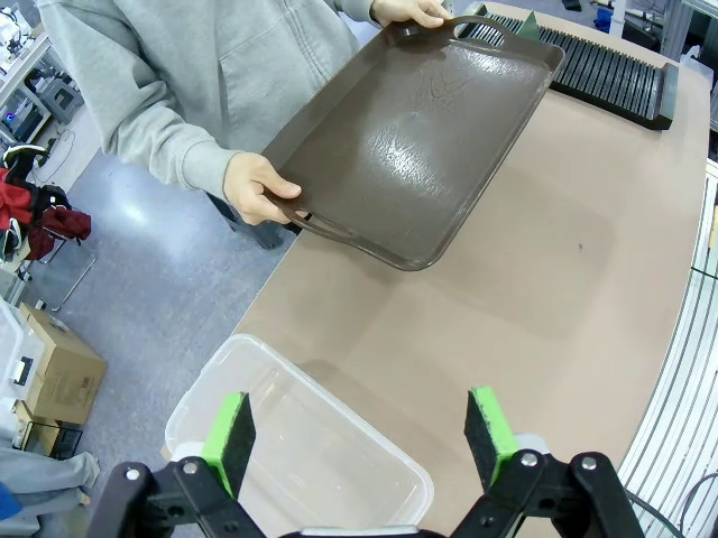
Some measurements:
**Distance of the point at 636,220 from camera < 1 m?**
yes

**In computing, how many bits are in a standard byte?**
Eight bits

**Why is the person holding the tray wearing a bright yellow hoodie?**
The person's top is actually light grey, not bright yellow.

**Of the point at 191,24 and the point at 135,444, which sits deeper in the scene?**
the point at 135,444

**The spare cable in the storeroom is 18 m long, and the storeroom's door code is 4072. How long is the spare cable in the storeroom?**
18 m

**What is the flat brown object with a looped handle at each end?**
It is a serving tray.

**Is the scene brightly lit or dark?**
Brightly lit

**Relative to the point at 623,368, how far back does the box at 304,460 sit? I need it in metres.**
0.072 m

